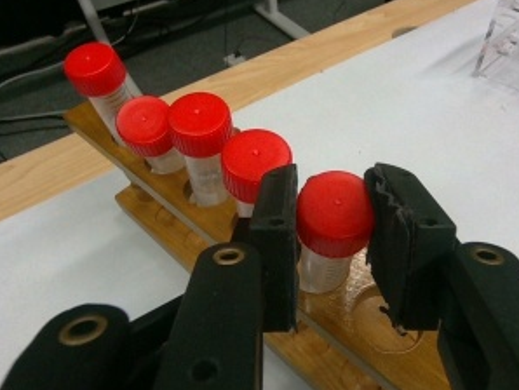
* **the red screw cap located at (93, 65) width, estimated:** 2 cm.
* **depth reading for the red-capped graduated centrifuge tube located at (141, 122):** 14 cm.
